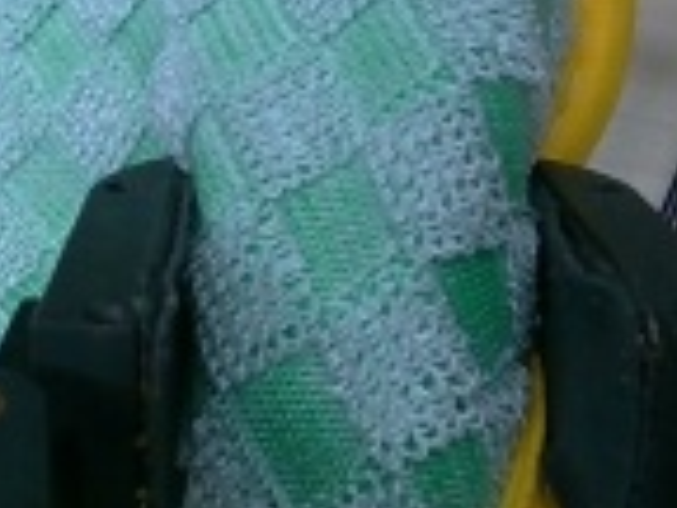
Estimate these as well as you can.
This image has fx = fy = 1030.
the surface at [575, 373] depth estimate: 8.5 cm
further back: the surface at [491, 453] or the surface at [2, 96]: the surface at [2, 96]
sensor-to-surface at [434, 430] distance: 8.5 cm
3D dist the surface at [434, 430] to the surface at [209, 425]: 1.9 cm
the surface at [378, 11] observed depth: 9.2 cm
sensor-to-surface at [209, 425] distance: 8.8 cm
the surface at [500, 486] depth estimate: 8.9 cm
